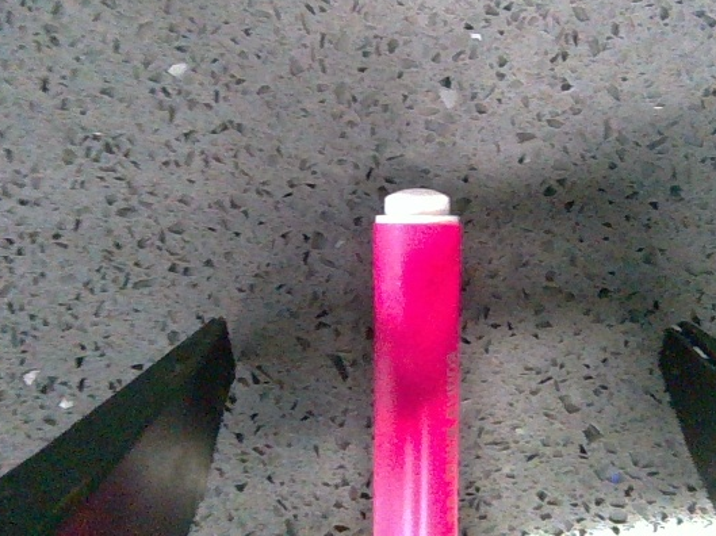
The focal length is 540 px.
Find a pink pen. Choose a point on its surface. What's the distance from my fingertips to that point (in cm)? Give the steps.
Where the fingertips would meet: at (435, 338), depth ≈ 10.0 cm
Pink pen: at (417, 237), depth ≈ 9.0 cm
Ahead = object depth − fingertip depth = 9.0 − 10.0 = -1.0 cm
Right of the fingertips ≈ -0.4 cm
Down from the fingertips ≈ -1.9 cm
Total distance = √(ahead² + right² + down²) = √((-1.0)² + (-0.4)² + (-1.9)²) = 2.2 cm
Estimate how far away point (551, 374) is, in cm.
10.1
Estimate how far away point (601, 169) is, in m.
0.10
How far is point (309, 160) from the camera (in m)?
0.10
